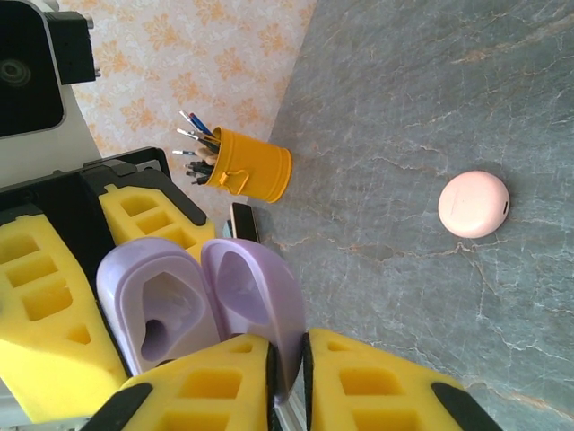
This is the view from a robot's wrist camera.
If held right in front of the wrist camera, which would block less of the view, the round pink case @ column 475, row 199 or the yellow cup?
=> the round pink case
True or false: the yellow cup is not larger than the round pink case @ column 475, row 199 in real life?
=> false
